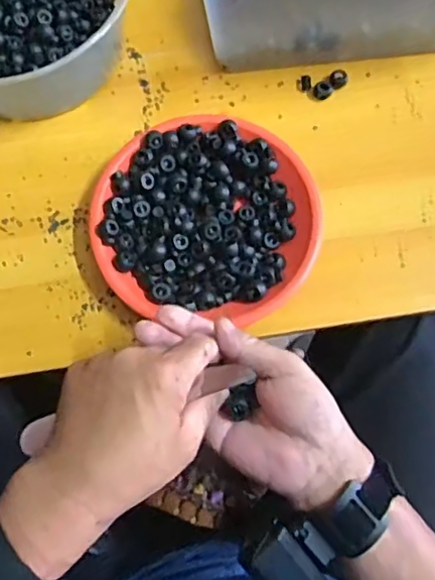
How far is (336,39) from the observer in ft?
1.803

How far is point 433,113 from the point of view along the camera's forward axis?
557 mm

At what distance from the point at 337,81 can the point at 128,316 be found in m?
0.302

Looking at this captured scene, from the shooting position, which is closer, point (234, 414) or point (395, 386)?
point (234, 414)

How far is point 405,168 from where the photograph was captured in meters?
0.548

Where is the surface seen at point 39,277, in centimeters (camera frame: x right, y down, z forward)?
(-15.7, -1.2, 52.1)

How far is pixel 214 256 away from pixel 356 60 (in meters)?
0.260

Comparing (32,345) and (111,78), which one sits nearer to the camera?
(32,345)

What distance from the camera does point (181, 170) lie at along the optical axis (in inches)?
20.47

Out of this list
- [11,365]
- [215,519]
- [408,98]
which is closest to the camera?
[11,365]

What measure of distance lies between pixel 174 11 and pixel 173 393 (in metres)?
0.411

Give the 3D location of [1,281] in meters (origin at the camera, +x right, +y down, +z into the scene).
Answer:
(-0.191, -0.008, 0.522)

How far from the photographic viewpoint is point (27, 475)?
0.355 m

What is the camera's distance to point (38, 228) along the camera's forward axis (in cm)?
53.3

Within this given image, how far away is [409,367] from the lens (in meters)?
0.536

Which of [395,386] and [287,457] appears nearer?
[287,457]

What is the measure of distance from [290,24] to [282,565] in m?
0.427

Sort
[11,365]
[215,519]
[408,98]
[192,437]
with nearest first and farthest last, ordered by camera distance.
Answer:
[192,437]
[11,365]
[408,98]
[215,519]

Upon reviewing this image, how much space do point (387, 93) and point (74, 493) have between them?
1.476 feet

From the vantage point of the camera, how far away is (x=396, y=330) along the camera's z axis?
0.531m

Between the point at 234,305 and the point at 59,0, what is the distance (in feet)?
1.117

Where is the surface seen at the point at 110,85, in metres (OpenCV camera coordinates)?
(-0.107, -0.203, 0.567)

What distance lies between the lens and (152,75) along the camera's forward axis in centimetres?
57.2
